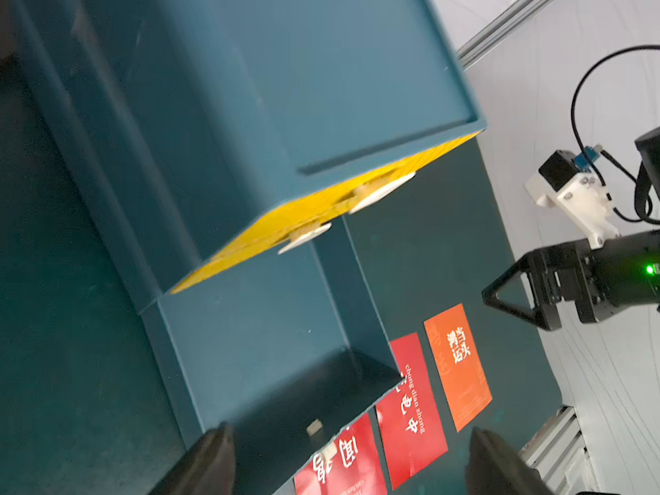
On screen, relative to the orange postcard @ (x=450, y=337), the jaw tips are lower.
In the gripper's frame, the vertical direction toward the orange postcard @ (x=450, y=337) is down.
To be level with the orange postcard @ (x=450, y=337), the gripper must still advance 33.4 centimeters.
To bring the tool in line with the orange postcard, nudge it right.
